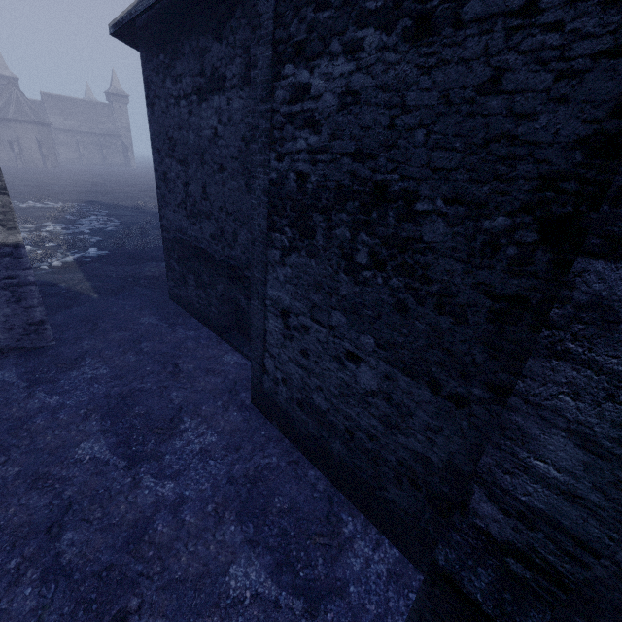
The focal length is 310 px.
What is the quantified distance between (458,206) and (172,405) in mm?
6047

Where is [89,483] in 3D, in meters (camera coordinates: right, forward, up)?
(-3.30, 4.64, -2.58)

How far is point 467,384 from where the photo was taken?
2.90 m

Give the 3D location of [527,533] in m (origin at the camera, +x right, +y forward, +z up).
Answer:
(1.22, 1.76, -1.26)

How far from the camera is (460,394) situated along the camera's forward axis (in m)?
2.99

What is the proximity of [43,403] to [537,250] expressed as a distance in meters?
8.05

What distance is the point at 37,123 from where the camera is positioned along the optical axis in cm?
5275

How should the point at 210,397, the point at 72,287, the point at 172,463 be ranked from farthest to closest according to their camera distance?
the point at 72,287 → the point at 210,397 → the point at 172,463

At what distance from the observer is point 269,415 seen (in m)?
5.96

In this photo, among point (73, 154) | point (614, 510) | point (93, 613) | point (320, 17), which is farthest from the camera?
point (73, 154)

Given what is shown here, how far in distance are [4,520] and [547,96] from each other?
7277mm

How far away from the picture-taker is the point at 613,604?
2.45 metres

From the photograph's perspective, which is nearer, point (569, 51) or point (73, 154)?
point (569, 51)

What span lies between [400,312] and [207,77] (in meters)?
5.98

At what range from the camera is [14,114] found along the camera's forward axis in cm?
5047

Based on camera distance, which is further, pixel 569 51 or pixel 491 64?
pixel 491 64

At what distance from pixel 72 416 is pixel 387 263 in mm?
6274

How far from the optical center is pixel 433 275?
2898 mm

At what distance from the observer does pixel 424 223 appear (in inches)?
112

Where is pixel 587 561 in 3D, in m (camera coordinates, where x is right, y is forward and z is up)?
(1.40, 1.57, -1.26)

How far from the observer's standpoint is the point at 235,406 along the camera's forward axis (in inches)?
249

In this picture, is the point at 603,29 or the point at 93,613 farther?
the point at 93,613

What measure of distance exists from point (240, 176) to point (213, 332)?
4.55 metres
